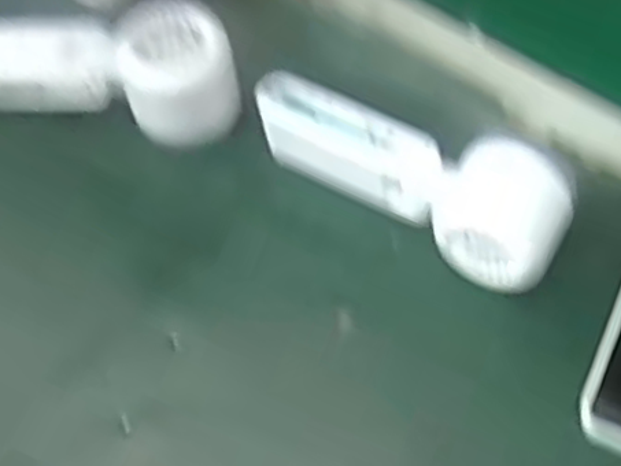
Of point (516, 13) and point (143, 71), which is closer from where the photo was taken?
point (143, 71)

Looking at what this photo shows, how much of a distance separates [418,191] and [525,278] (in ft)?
0.226

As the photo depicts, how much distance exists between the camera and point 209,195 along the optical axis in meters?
0.495

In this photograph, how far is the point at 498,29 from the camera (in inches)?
30.98

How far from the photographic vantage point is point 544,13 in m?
0.775

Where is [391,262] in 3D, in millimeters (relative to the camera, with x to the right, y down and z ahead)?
(42, 15, 470)

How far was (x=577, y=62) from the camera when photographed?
2.538 ft

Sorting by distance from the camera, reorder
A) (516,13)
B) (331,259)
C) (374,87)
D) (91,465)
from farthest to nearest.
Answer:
(516,13) → (374,87) → (331,259) → (91,465)

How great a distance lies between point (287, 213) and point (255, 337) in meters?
0.070

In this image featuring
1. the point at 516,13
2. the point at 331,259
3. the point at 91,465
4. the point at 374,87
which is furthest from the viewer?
the point at 516,13

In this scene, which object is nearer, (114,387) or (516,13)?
(114,387)

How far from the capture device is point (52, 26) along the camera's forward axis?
19.97 inches

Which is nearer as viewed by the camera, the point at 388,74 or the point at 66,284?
the point at 66,284

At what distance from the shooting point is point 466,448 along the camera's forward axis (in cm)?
42.7

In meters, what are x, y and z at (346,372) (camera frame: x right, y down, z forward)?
(0.018, 0.068, 0.449)

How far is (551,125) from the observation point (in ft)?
1.664

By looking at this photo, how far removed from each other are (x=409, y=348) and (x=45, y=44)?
250mm

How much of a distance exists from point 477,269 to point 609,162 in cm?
10.7

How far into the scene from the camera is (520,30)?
0.785 metres

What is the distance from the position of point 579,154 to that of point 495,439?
16.7 cm

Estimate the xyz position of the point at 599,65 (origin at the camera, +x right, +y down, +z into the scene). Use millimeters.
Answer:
(246, -143, 766)

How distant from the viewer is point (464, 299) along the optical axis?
18.01 inches

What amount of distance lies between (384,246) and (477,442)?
111mm
